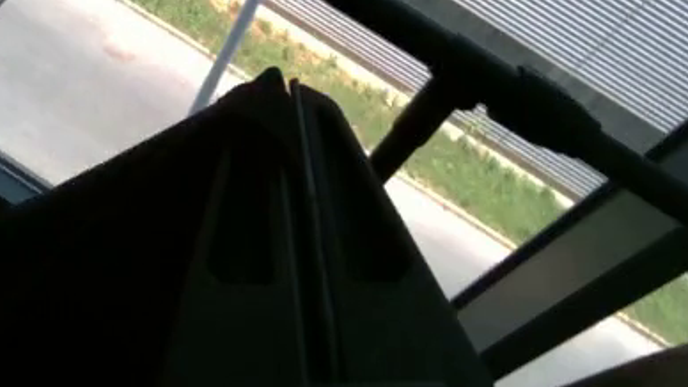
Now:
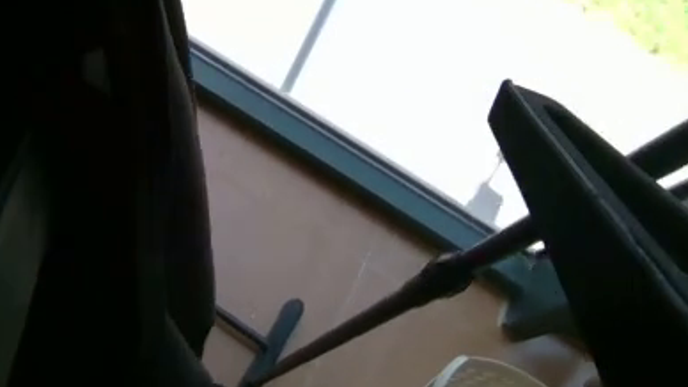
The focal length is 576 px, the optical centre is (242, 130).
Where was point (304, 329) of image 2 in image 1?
out of view
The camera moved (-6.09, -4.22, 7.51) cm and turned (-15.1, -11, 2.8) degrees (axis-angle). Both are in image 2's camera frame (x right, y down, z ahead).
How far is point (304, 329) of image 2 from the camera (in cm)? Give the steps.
In image 1: out of view, so can't triangulate
Estimated depth ≈ 122.5 cm
